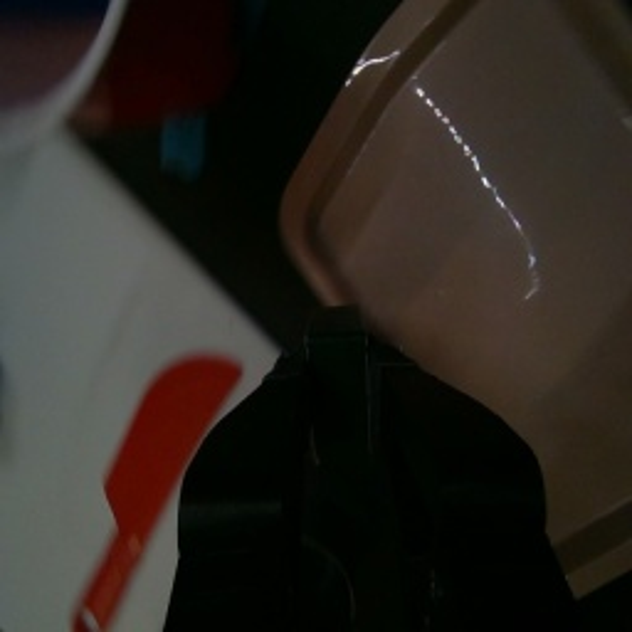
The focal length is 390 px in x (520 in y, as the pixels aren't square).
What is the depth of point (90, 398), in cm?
24.8
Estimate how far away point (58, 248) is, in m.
0.233
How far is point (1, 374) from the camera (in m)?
0.260
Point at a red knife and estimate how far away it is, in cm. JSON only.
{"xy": [178, 406], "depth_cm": 23.7}
